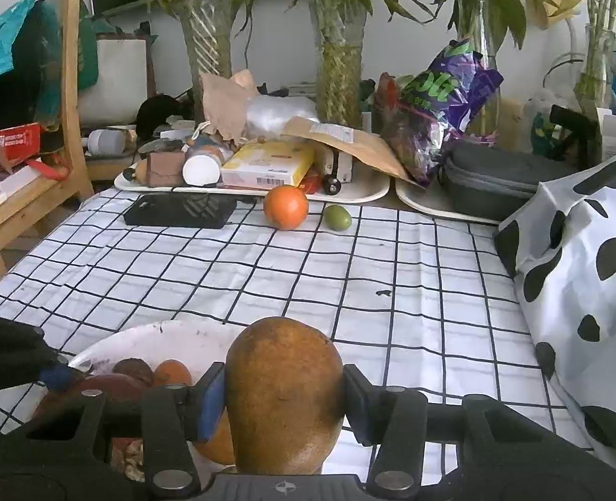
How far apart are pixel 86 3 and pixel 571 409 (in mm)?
1535

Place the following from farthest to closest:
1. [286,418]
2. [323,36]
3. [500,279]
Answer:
[323,36] → [500,279] → [286,418]

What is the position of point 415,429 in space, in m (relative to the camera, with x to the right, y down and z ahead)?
(0.024, 0.038, 0.073)

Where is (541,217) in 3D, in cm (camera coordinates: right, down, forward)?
(25.1, -4.0, 35.0)

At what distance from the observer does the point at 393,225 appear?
44.6 centimetres

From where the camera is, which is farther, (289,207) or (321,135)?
(321,135)

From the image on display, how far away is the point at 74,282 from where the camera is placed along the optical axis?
362mm

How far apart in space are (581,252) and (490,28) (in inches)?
15.59

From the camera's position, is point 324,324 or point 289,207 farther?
point 289,207

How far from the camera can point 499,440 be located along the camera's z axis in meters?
0.068

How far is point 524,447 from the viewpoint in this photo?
0.057m

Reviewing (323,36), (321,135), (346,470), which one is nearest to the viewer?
(346,470)

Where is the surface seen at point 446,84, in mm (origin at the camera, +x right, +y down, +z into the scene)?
(188, -226, 450)

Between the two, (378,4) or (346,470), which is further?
(378,4)

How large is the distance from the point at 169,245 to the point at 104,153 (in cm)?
69.6

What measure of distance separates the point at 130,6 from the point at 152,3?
0.641m

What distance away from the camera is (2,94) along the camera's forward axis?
28.95 inches

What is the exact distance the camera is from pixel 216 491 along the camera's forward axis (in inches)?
1.96

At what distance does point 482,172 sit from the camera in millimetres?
405

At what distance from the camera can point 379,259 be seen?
392mm

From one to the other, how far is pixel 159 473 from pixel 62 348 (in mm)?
309

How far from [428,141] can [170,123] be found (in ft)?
2.019

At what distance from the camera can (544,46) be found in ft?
2.653
